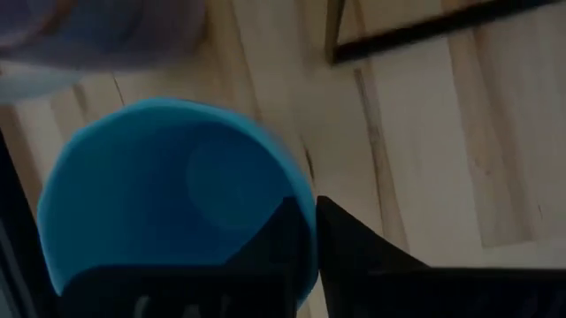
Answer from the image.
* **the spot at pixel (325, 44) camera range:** 163 mm
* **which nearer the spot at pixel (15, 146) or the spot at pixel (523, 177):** the spot at pixel (523, 177)
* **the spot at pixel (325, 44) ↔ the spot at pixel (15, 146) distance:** 215 mm
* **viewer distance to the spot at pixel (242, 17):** 164 mm
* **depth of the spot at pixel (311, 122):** 171 mm
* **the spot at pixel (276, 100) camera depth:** 171 mm
